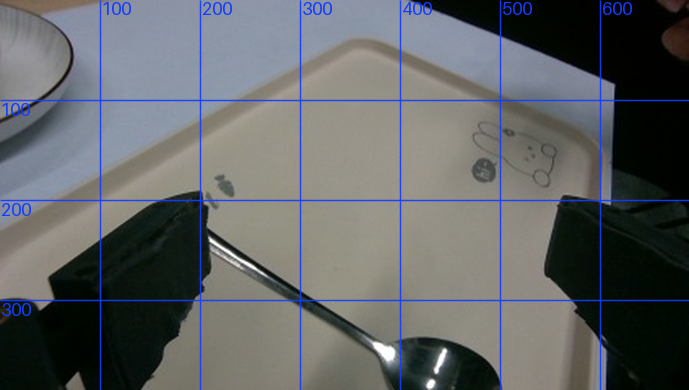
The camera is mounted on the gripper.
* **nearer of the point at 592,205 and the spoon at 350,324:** The point at 592,205
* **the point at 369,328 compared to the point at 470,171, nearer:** The point at 369,328
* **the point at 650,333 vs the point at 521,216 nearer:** The point at 650,333
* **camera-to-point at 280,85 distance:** 0.294 m
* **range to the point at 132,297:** 0.061 m
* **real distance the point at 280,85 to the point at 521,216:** 0.214 m
